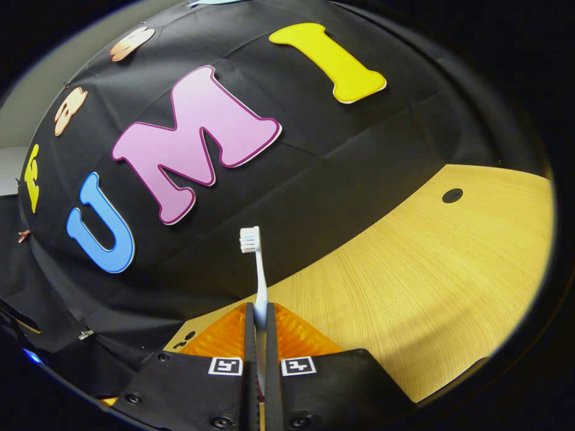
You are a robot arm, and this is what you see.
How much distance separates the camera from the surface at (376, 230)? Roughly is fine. 431 millimeters
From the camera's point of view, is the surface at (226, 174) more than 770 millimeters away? no
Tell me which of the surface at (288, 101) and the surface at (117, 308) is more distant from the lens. the surface at (117, 308)
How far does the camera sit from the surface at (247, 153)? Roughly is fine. 378 millimeters
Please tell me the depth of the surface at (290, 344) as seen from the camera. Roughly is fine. 84 millimeters
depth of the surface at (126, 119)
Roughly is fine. 332 millimeters
